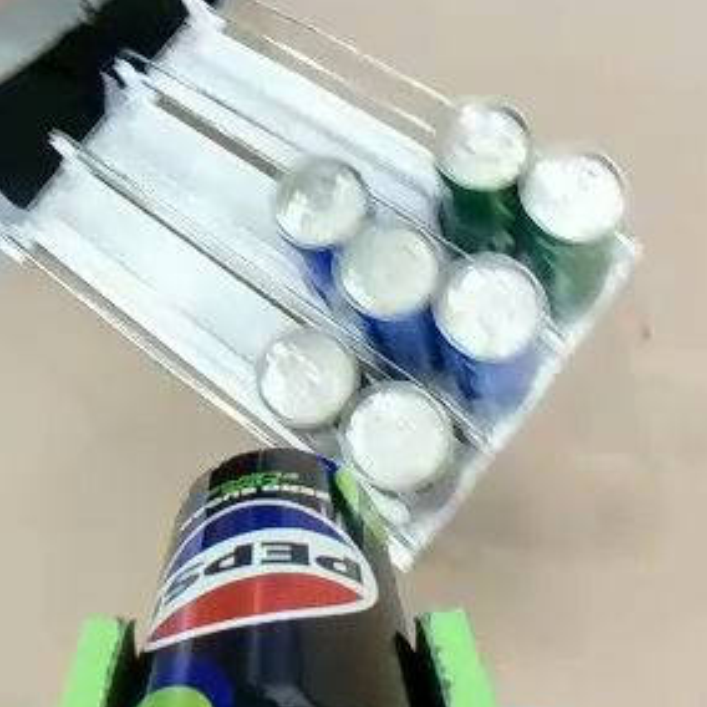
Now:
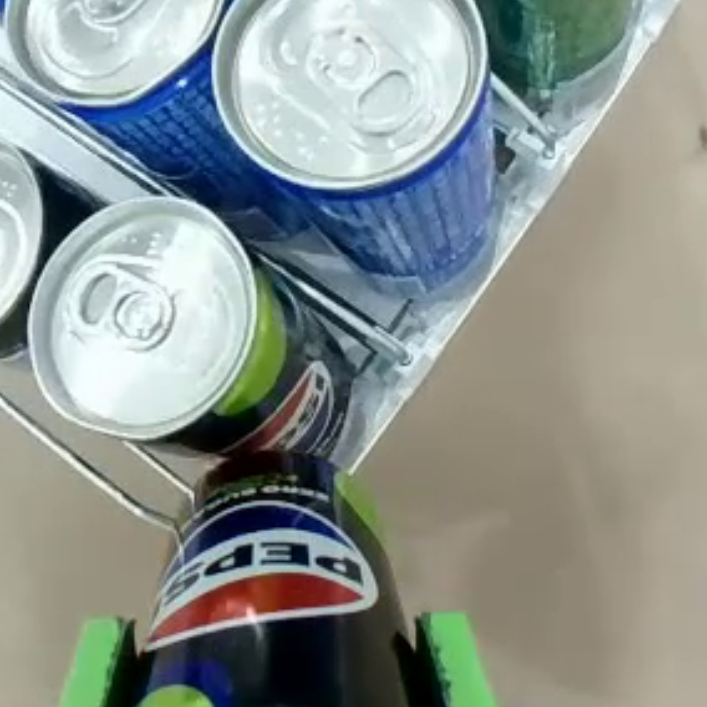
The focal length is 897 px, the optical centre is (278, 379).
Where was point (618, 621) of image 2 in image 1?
[597, 596]
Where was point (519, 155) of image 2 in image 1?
[545, 342]
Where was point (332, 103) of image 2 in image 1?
[485, 323]
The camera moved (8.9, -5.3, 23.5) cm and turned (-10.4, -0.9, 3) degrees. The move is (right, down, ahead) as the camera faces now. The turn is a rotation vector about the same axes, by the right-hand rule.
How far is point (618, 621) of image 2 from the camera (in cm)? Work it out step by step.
In image 1: (597, 596)
Lens distortion: too large to triangulate
Depth by eye ≈ 27.3 cm
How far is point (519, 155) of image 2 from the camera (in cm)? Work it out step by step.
In image 1: (545, 342)
Lens distortion: too large to triangulate
Depth by eye ≈ 27.9 cm
